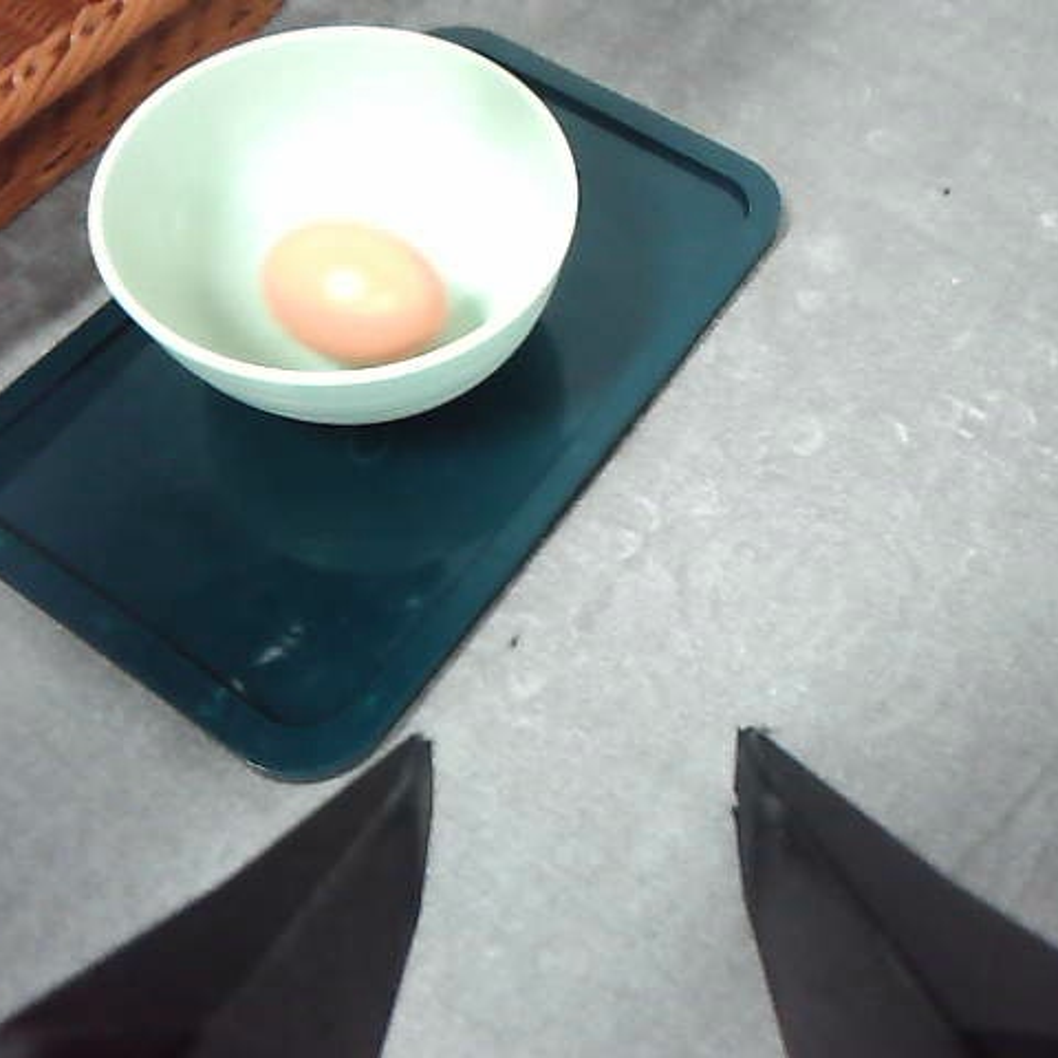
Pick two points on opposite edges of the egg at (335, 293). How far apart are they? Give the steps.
True size ≈ 5.5 cm
Edge pixels: (261, 293), (448, 293)
Size in pixels = 448 − 261 = 187 px
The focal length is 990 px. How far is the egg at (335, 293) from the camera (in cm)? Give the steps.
Distance = focal length × true size / size in pixels = 990 × 5.5 / 187 = 29.1 cm
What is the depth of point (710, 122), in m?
0.386
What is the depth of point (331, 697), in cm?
27.5
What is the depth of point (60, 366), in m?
0.319
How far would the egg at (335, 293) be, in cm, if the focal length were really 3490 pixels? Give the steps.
Distance = focal length × true size / size in pixels = 3490 × 5.5 / 187 = 102.6 cm
